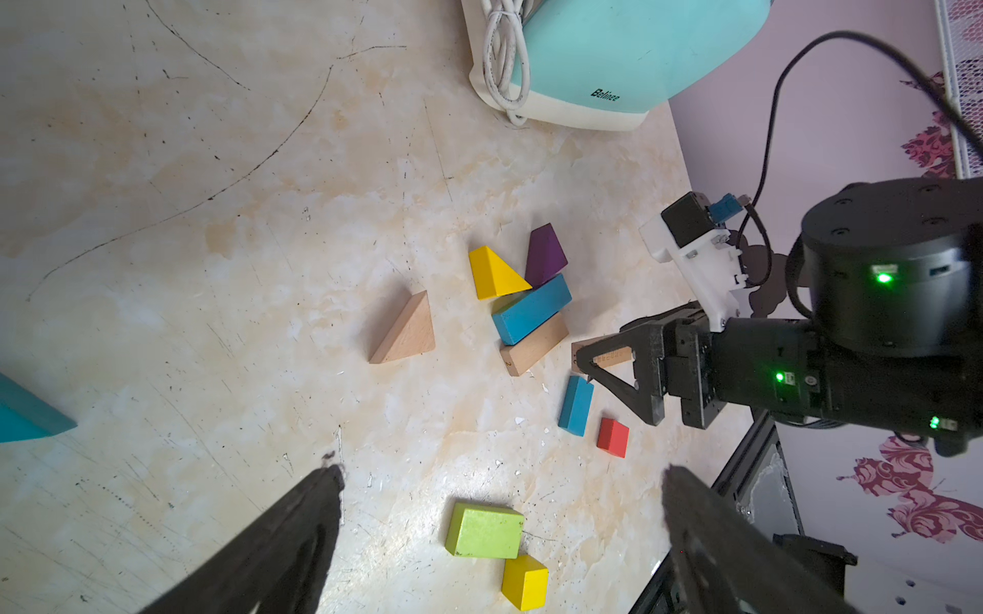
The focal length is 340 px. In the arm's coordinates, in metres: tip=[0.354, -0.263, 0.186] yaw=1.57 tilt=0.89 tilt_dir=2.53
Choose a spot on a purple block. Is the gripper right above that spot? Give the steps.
Purple block: at (548, 259)
Spot straight below the gripper: (349, 422)
Error right in the picture ≈ 0.161 m
Error up in the picture ≈ 0.130 m
Picture right, in the arm's axes = (cos(yaw), sin(yaw)) = (cos(1.57), sin(1.57)) = (0.001, 1.000)
Picture up, in the arm's axes = (-sin(yaw), cos(yaw)) = (-1.000, 0.001)
Move = error right × picture right + error up × picture up = 0.161 × (0.001, 1.000) + 0.130 × (-1.000, 0.001) = (-0.130, 0.161) m
New position = tip + move = (0.354, -0.263) + (-0.130, 0.161) = (0.224, -0.102) m
Distance to move = √((-0.130)² + 0.161²) = 0.207 m
Lined up (within 0.02 m)? 0.207 ≥ 0.02, so no
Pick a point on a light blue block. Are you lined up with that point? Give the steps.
Light blue block: at (520, 316)
Spot straight below the gripper: (349, 422)
Error right in the picture ≈ 0.136 m
Error up in the picture ≈ 0.078 m
Picture right, in the arm's axes = (cos(yaw), sin(yaw)) = (cos(1.57), sin(1.57)) = (0.001, 1.000)
Picture up, in the arm's axes = (-sin(yaw), cos(yaw)) = (-1.000, 0.001)
Move = error right × picture right + error up × picture up = 0.136 × (0.001, 1.000) + 0.078 × (-1.000, 0.001) = (-0.078, 0.136) m
New position = tip + move = (0.354, -0.263) + (-0.078, 0.136) = (0.276, -0.127) m
Distance to move = √((-0.078)² + 0.136²) = 0.157 m
Lined up (within 0.02 m)? 0.157 ≥ 0.02, so no
